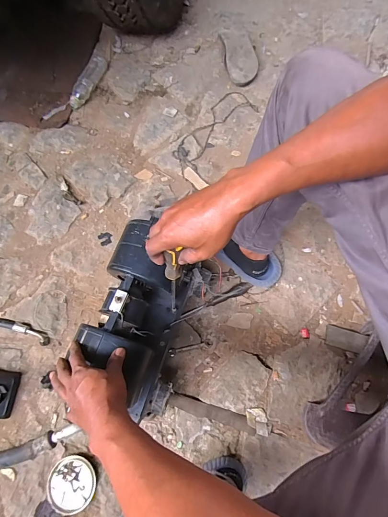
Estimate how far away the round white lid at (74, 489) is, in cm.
67.9
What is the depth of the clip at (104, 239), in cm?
88.6
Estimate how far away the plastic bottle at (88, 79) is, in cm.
102.9
